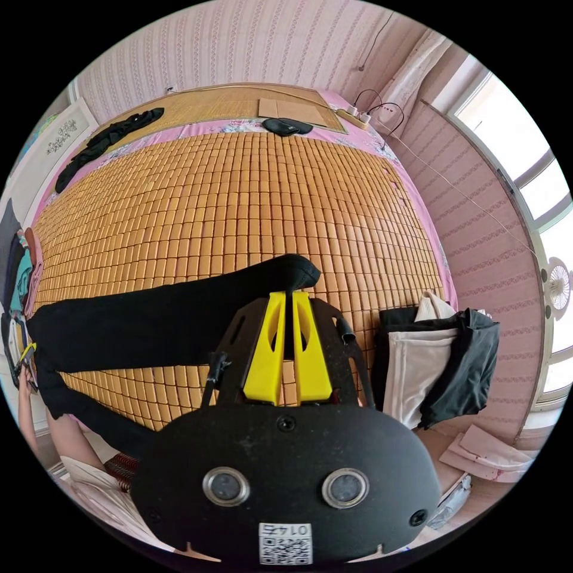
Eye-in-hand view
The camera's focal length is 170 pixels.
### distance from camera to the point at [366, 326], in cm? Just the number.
31.9

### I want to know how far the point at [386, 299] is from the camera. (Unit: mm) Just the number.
342

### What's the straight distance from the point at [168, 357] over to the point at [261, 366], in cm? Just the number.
27.2

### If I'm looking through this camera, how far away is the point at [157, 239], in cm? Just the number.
29.3

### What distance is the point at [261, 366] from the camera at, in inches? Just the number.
2.7

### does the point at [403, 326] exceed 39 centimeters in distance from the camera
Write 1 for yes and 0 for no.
0

